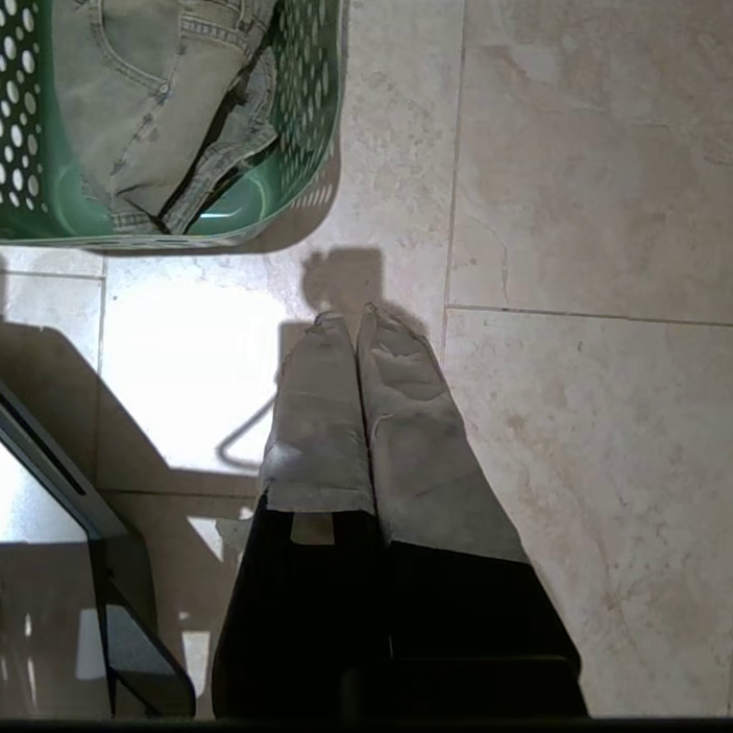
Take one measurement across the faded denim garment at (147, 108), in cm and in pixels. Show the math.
Actual span: about 18.4 cm
Edge pixels: (59, 108), (269, 108)
Span in pixels = 269 - 59 = 210 px
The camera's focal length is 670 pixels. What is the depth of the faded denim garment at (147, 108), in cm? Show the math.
Depth = focal length * actual span / span in pixels = 670 * 18.4 / 210 = 58.7 cm
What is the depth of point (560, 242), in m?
0.677
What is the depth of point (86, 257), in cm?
65.5
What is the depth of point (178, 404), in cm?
66.4
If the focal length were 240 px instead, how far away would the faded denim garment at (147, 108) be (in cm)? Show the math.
Depth = focal length * actual span / span in pixels = 240 * 18.4 / 210 = 21.0 cm
